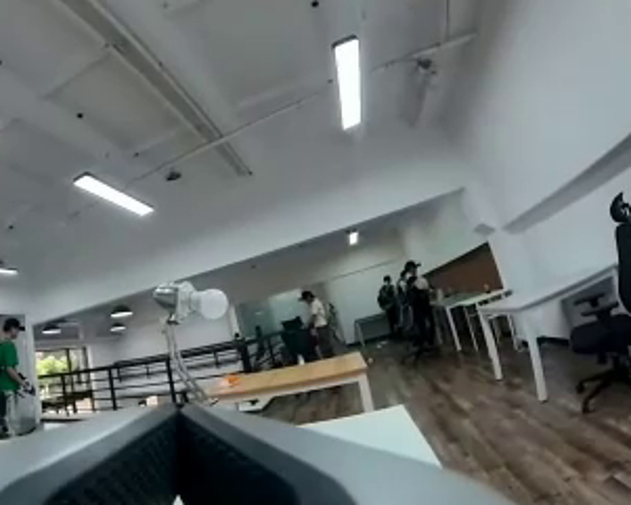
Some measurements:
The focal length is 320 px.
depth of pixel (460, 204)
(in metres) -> 4.749 metres.
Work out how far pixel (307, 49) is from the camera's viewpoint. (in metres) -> 2.779 metres.
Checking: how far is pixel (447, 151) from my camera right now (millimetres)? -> 4272 millimetres.
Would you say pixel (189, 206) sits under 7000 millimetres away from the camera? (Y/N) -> Y.
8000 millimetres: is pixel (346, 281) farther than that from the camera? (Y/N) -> N.
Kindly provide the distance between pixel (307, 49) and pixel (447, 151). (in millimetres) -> 2376 millimetres.
